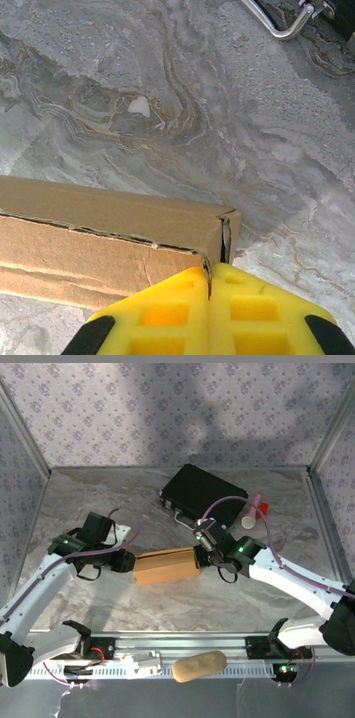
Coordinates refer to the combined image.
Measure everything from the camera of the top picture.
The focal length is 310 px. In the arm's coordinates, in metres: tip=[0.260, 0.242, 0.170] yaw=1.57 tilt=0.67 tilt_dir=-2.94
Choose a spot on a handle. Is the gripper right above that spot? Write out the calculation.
Handle: at (268, 20)
Going straight down, the gripper lands at: (240, 251)
Offset right in the picture ≈ 0.034 m
Offset up in the picture ≈ 0.190 m
Picture right, in the arm's axes = (cos(yaw), sin(yaw)) = (cos(1.57), sin(1.57)) = (0.001, 1.000)
Picture up, in the arm's axes = (-sin(yaw), cos(yaw)) = (-1.000, 0.001)
Move = offset right × picture right + offset up × picture up = 0.034 × (0.001, 1.000) + 0.190 × (-1.000, 0.001) = (-0.190, 0.034) m
New position = tip + move = (0.260, 0.242) + (-0.190, 0.034) = (0.070, 0.276) m
Distance to move = √((-0.190)² + 0.034²) = 0.193 m
Lined up (within 0.02 m)? 0.193 ≥ 0.02, so no
